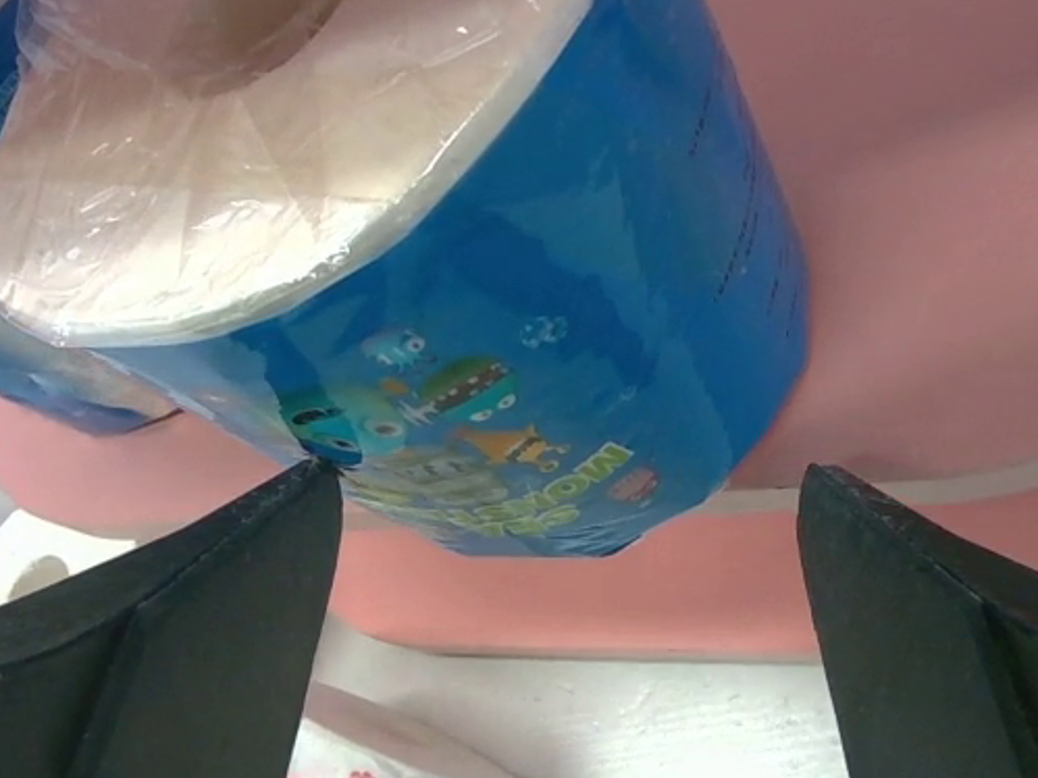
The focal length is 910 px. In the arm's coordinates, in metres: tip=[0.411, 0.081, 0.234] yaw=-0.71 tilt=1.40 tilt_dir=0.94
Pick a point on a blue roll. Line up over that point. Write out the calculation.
Blue roll: at (529, 350)
Spot straight below the gripper: (567, 481)
Gap right in the picture ≈ 0.010 m (measured parallel to the ground, though from here the point appears left of the landing spot)
Gap up in the picture ≈ 0.006 m
Picture right, in the arm's axes = (cos(yaw), sin(yaw)) = (cos(-0.71), sin(-0.71)) = (0.758, -0.652)
Picture up, in the arm's axes = (-sin(yaw), cos(yaw)) = (0.652, 0.758)
Move = gap right × picture right + gap up × picture up = 0.010 × (0.758, -0.652) + 0.006 × (0.652, 0.758) = (0.011, -0.002) m
Target = tip + move = (0.411, 0.081) + (0.011, -0.002) = (0.422, 0.079) m
Length of the move = √(0.011² + (-0.002)²) = 0.011 m
Lined up to begin with (within 0.02 m)? 0.011 < 0.02, so yes
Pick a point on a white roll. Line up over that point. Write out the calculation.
White roll: at (32, 554)
Spot straight below the gripper: (567, 481)
Gap right in the picture ≈ -0.306 m
Gap up in the picture ≈ 0.063 m (measured parallel to the ground, though from here the point appears below the landing spot)
Picture right, in the arm's axes = (cos(yaw), sin(yaw)) = (cos(-0.71), sin(-0.71)) = (0.758, -0.652)
Picture up, in the arm's axes = (-sin(yaw), cos(yaw)) = (0.652, 0.758)
Move = gap right × picture right + gap up × picture up = -0.306 × (0.758, -0.652) + 0.063 × (0.652, 0.758) = (-0.191, 0.247) m
Target = tip + move = (0.411, 0.081) + (-0.191, 0.247) = (0.220, 0.328) m
Length of the move = √((-0.191)² + 0.247²) = 0.312 m
Lined up to begin with (within 0.02 m)? 0.312 ≥ 0.02, so no
